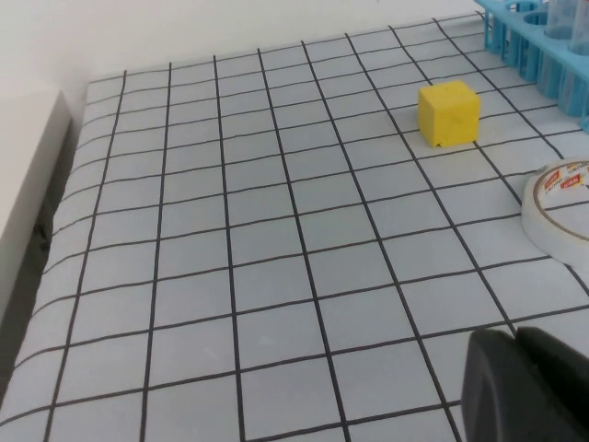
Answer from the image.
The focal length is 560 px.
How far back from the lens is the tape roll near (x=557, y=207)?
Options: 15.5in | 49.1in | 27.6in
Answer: 15.5in
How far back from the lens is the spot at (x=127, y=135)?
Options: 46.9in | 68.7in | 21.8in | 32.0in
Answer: 21.8in
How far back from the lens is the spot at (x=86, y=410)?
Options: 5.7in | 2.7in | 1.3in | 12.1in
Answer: 12.1in
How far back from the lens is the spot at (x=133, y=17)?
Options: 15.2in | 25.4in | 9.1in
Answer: 25.4in
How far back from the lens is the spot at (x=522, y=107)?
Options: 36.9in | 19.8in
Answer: 19.8in
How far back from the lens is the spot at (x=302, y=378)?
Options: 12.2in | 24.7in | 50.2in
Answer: 12.2in
